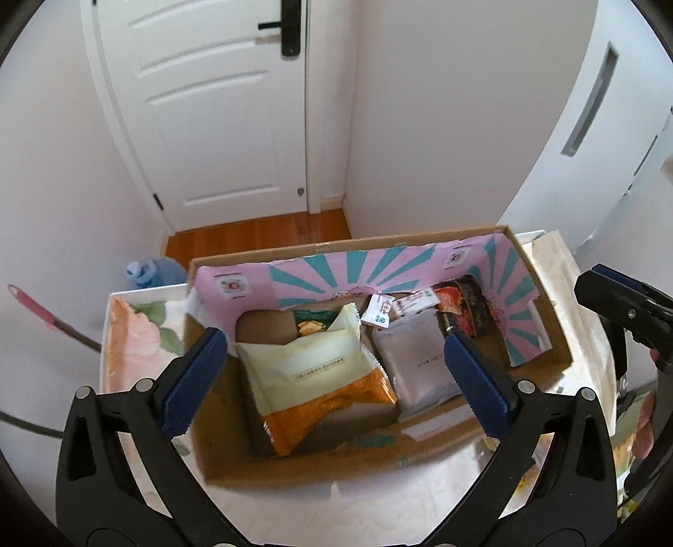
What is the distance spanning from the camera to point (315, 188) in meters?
1.227

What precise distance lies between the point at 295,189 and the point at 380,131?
0.602 metres

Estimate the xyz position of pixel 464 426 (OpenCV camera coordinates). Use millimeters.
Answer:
(91, 120, 137)

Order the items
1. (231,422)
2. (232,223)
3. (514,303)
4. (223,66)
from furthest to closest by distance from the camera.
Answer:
(232,223), (223,66), (514,303), (231,422)

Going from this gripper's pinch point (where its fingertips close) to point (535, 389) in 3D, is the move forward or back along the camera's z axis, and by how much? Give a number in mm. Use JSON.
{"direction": "back", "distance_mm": 73}

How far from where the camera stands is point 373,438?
17.0 centimetres

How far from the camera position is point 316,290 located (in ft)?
0.816

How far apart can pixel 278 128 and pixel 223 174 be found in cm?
32.7

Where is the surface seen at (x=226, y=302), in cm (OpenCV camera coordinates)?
(-10.4, 4.4, 22.7)

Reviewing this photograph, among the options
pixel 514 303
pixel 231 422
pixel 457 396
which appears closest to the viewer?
pixel 231 422

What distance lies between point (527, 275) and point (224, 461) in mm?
310

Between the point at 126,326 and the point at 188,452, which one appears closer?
the point at 188,452

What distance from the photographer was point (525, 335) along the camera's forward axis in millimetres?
210

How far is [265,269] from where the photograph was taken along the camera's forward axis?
0.670 ft

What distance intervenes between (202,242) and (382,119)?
1038mm

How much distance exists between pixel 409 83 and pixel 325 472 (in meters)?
0.673

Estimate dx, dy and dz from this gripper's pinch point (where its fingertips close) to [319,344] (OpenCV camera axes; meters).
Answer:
(-0.013, 0.036, 0.067)

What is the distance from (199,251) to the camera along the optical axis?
1178 millimetres

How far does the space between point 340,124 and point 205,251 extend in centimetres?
87.3

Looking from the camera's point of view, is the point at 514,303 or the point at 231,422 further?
the point at 514,303

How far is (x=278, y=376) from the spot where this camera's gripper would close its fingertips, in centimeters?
9.0

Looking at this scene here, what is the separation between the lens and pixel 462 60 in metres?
0.301

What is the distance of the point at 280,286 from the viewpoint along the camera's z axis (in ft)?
0.750

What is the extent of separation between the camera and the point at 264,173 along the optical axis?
1.092 metres

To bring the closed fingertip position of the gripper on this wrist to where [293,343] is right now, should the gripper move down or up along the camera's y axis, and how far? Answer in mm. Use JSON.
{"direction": "down", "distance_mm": 35}

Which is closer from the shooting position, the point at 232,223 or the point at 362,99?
the point at 362,99

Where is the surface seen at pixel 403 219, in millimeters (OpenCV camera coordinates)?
(183, -101, 685)
